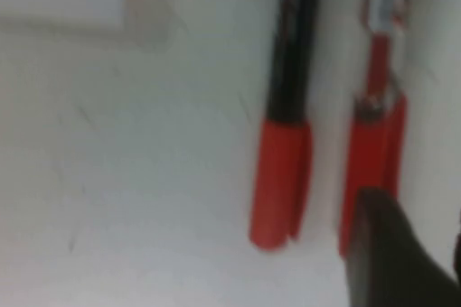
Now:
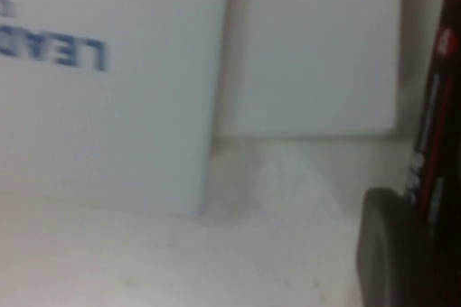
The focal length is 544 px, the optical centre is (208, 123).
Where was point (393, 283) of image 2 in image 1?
on the gripper
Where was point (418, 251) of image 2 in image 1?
on the gripper
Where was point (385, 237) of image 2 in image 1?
on the gripper
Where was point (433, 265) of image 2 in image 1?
on the gripper
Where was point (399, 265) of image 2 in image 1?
on the gripper
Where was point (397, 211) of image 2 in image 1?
on the gripper
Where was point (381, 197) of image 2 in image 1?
on the gripper
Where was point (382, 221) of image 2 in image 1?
on the gripper
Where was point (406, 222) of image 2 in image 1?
on the gripper
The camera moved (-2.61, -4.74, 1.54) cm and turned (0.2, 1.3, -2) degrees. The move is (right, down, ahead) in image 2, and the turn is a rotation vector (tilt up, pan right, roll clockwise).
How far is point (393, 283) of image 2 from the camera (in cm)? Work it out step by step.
In image 1: it moves with the camera, so can't triangulate
Depth by eye ≈ 7.6 cm
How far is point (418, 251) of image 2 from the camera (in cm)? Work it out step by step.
In image 1: it moves with the camera, so can't triangulate
Depth by eye ≈ 8.5 cm
